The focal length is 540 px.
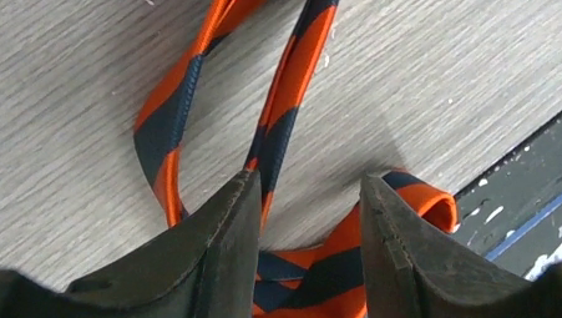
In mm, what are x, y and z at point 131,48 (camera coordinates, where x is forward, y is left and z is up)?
(176, 48, 36)

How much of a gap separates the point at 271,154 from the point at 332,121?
5.8 centimetres

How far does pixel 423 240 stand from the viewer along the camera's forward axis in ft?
0.301

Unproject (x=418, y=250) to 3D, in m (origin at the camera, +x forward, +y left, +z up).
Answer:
(0.087, -0.022, -0.015)

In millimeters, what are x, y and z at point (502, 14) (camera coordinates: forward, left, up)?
(231, -100, 65)

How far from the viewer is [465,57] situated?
0.236 metres

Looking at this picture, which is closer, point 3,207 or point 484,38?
point 3,207

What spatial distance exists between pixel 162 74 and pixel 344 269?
0.370 ft

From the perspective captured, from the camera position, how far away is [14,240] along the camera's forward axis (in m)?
0.196

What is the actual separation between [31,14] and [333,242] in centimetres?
15.5

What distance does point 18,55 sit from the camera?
164 mm

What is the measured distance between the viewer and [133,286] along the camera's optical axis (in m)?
0.071

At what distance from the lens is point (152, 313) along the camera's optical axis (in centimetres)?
5.4

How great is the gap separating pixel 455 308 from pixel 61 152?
0.166 metres

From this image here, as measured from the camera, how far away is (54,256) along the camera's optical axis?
20.6cm

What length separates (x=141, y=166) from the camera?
189mm

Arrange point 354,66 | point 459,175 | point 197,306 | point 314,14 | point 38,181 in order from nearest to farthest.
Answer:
point 197,306 < point 314,14 < point 38,181 < point 354,66 < point 459,175

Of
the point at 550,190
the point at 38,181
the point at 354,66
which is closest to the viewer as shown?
the point at 38,181

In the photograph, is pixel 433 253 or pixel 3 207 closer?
pixel 433 253

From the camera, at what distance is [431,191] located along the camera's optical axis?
22.7 centimetres

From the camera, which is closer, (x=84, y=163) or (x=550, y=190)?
(x=84, y=163)

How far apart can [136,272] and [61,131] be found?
0.386 feet

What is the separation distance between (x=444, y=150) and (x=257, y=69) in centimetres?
11.4
